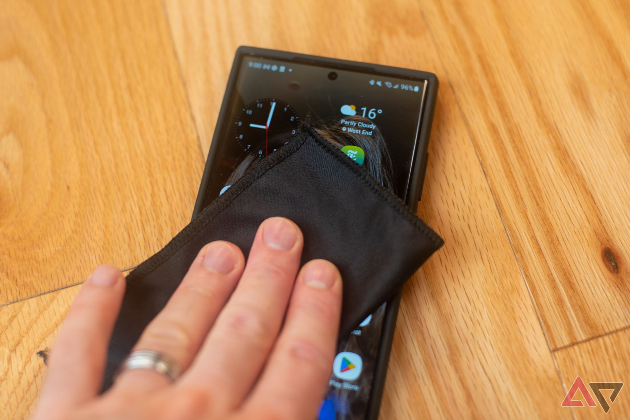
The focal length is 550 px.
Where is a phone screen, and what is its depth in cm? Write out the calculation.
Location: (349, 128)
Opposite edges: (309, 62), (362, 418)
Apparent size = sqrt((362 - 309)**2 + (418 - 62)**2) = 360 px
Physical size ~ 14.5 cm
Depth = focal length * physical size / apparent size = 550 * 14.5 / 360 = 22.2 cm
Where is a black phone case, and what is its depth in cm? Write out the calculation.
Location: (409, 195)
Opposite edges: (306, 56), (376, 417)
Apparent size = sqrt((376 - 306)**2 + (417 - 56)**2) = 368 px
Physical size ~ 14.4 cm
Depth = focal length * physical size / apparent size = 550 * 14.4 / 368 = 21.5 cm
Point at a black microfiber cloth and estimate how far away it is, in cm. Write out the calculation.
Location: (320, 218)
Opposite edges: (126, 278), (404, 205)
Apparent size = sqrt((404 - 126)**2 + (278 - 205)**2) = 287 px
Physical size ~ 9.6 cm
Depth = focal length * physical size / apparent size = 550 * 9.6 / 287 = 18.4 cm
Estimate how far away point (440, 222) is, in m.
0.21
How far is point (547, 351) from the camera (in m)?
0.19
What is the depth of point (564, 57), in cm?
23.0
